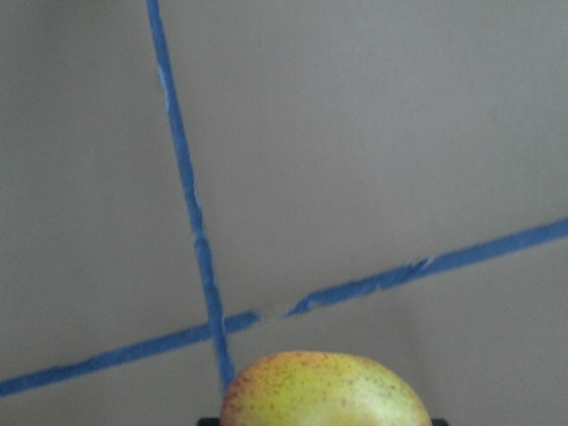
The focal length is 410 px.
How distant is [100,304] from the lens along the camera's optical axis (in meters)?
0.275

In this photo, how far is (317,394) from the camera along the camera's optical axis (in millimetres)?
130

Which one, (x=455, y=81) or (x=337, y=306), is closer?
(x=337, y=306)

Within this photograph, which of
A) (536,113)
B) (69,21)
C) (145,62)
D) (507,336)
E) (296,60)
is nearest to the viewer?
(507,336)

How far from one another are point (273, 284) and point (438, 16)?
0.723 ft

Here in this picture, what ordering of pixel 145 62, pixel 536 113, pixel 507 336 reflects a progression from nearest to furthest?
pixel 507 336 → pixel 536 113 → pixel 145 62

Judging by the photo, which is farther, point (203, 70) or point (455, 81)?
point (203, 70)

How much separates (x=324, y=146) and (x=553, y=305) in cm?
16.6

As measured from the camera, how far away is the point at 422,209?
0.846 ft

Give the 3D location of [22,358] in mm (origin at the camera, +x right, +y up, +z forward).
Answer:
(-175, -98, 273)

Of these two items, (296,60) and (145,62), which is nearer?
(296,60)

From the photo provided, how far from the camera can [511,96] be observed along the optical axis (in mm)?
267

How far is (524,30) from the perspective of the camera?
0.277m

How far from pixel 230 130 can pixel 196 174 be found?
1.58 inches

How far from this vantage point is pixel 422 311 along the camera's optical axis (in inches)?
9.52

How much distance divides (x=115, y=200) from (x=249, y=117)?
4.44 inches

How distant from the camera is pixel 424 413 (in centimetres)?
13.6

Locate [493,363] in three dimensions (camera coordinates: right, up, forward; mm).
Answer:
(116, -85, 229)

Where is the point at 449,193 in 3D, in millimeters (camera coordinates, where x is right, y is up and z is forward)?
(103, 12, 258)

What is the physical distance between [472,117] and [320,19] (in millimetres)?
132

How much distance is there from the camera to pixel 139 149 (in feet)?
0.990

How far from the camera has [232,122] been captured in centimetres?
29.5

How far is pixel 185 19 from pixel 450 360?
30.8 cm
